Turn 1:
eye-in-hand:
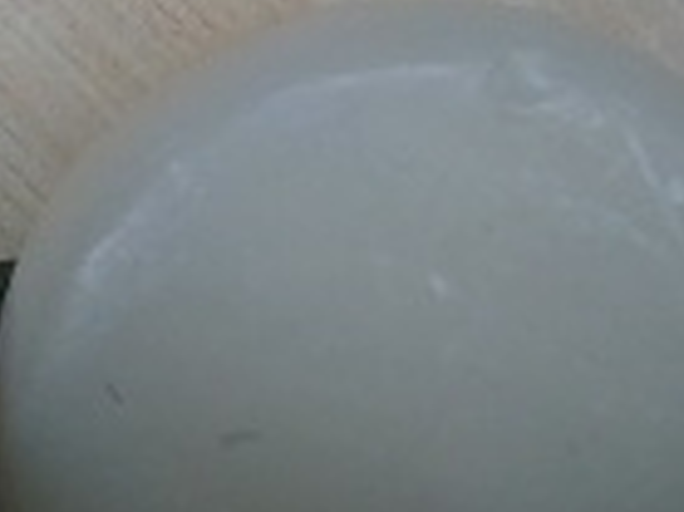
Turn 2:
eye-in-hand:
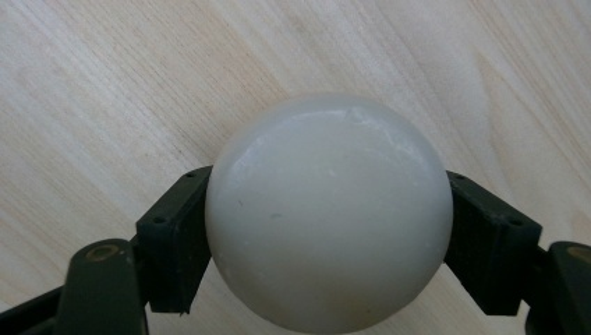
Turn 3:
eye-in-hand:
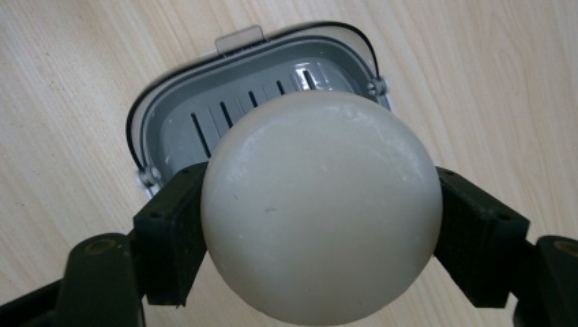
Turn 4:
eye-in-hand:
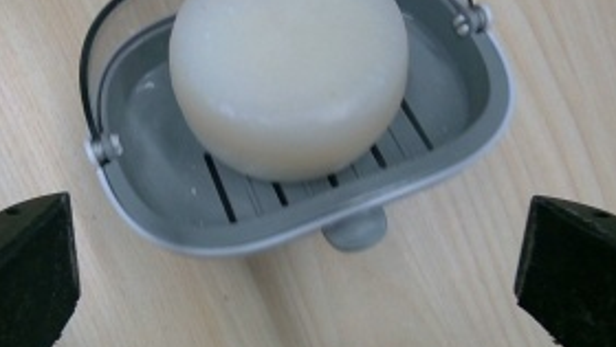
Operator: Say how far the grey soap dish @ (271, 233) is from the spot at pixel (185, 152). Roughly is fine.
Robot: Close to 40 millimetres.
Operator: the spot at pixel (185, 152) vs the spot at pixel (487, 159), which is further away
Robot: Farther: the spot at pixel (487, 159)
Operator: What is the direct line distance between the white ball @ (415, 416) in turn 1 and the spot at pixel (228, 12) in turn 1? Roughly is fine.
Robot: About 54 millimetres.
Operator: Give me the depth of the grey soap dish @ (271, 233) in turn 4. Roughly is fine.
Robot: The camera is 142 millimetres from the grey soap dish @ (271, 233) in turn 4.
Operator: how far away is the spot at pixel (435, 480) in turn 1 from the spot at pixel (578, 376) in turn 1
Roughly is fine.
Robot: It comes to 11 millimetres.
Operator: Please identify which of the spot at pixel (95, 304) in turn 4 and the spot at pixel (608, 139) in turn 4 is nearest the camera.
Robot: The spot at pixel (95, 304) in turn 4, it seems.
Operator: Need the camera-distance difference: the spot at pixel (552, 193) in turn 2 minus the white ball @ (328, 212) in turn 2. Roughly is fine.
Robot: Estimated 71 millimetres.
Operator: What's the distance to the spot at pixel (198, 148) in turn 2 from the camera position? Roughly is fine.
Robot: Looks like 120 millimetres.
